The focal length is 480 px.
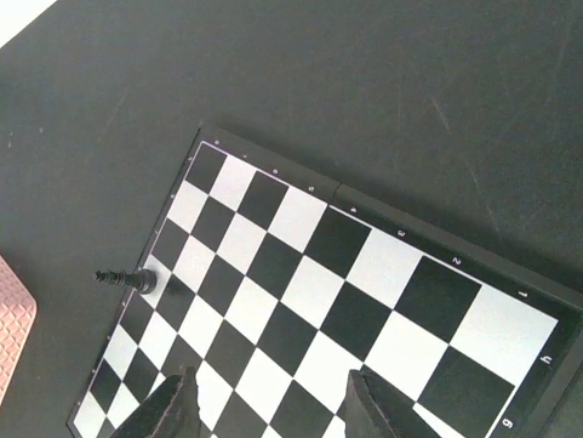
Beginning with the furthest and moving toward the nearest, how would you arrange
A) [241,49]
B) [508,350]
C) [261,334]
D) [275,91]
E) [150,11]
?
[150,11], [241,49], [275,91], [261,334], [508,350]

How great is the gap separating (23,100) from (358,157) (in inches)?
20.67

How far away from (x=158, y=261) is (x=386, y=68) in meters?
0.21

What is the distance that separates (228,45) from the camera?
0.39 metres

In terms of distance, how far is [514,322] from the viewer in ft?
0.69

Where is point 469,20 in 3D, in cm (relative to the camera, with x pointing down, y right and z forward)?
(-10.9, 9.8, 27.0)

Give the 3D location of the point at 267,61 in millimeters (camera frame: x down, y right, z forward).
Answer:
(-117, -19, 355)

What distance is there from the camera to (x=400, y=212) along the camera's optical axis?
0.826ft

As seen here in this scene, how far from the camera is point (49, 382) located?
433 millimetres

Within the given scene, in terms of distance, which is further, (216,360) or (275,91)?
(275,91)

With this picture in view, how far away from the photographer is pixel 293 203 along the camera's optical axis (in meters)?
0.29

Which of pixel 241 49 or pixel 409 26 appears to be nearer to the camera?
pixel 409 26

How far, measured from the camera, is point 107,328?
0.40m

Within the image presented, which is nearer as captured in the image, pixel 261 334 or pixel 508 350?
pixel 508 350

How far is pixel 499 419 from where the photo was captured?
203 mm

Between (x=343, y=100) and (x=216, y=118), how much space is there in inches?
4.49

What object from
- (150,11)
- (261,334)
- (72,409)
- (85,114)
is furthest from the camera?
(85,114)

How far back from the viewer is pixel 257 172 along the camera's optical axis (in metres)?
0.31

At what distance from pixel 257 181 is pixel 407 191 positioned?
0.321ft

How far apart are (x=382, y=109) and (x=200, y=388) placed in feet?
0.69

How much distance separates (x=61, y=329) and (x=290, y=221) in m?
0.29

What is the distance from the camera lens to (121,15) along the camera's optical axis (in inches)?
19.74

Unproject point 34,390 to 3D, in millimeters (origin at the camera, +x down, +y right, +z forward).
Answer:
(169, -254, 445)
